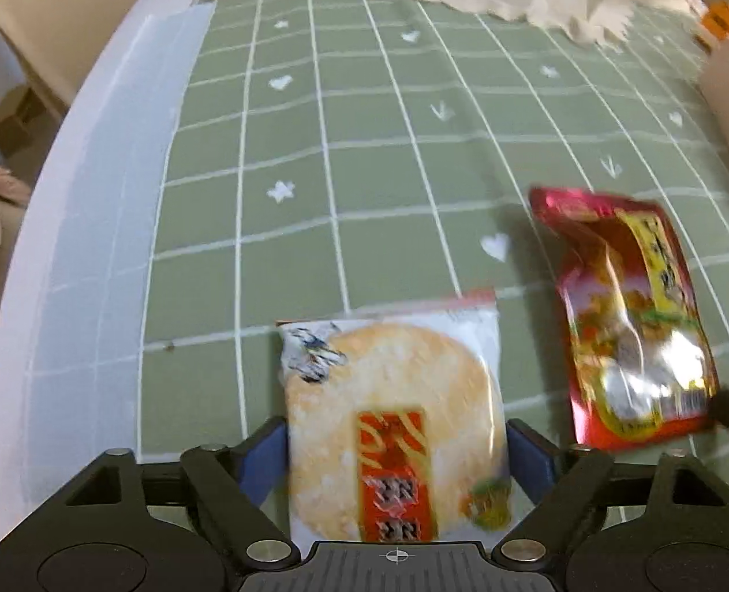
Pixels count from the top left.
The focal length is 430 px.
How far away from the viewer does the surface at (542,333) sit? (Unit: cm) approx. 17.3 centimeters
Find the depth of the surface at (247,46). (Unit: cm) approx. 29.1 centimeters
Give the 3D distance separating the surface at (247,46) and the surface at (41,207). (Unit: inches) approx. 7.6 inches
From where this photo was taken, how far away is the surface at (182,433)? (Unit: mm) approx. 159 millimeters
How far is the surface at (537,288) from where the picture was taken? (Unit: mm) approx. 184 millimeters
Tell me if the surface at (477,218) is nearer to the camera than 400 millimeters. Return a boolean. true
